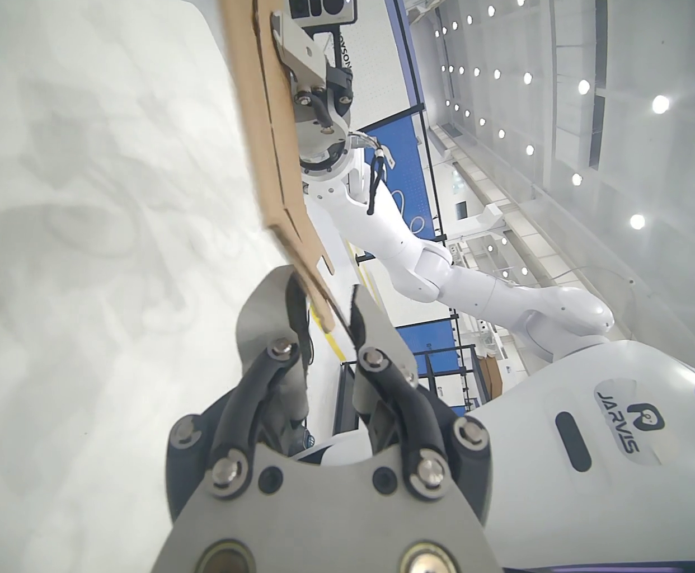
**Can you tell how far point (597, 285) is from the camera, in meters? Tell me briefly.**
The estimated depth of point (597, 285) from the camera is 4.272 meters.

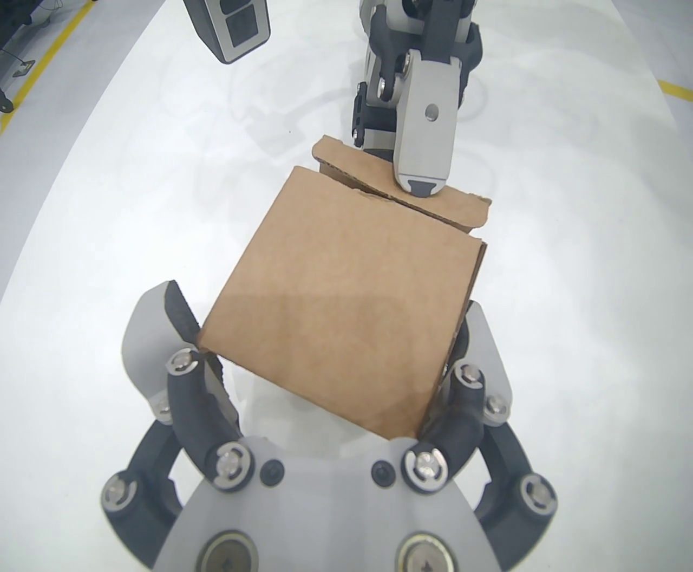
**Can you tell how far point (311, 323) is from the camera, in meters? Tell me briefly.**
The estimated depth of point (311, 323) from the camera is 0.089 meters.

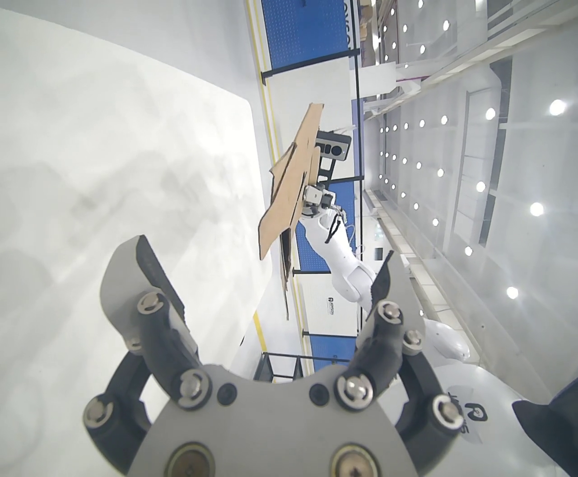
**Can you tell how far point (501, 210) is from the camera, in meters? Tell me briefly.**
The estimated depth of point (501, 210) from the camera is 3.422 meters.

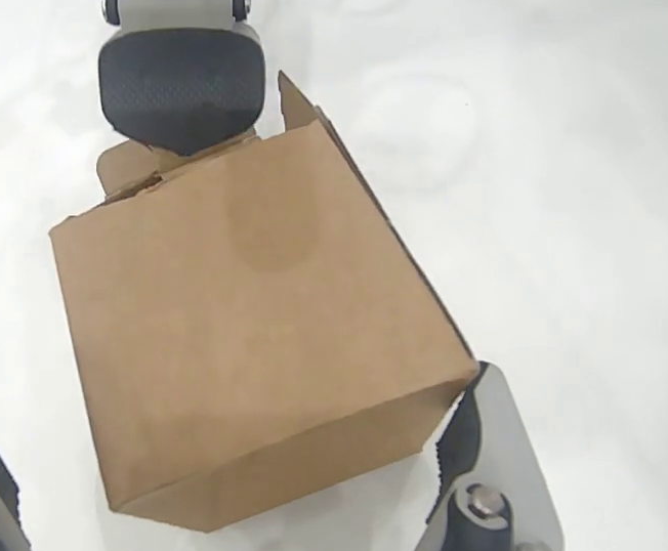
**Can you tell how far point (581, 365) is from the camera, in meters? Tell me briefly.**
The estimated depth of point (581, 365) from the camera is 0.190 meters.

